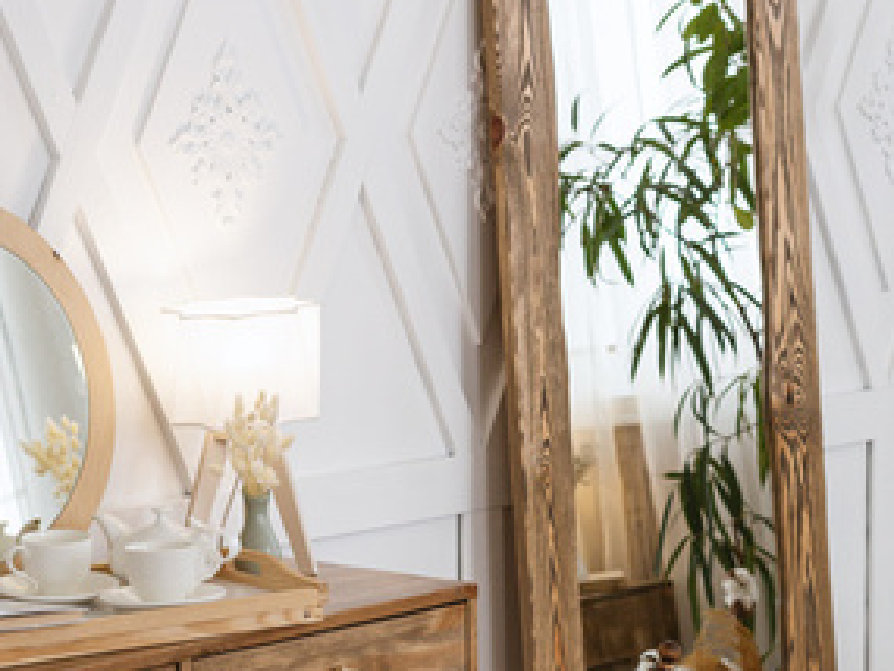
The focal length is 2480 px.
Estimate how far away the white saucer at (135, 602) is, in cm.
293.4
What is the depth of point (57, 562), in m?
2.922
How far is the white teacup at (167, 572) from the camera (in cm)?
293.2
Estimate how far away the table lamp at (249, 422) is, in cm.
315.8
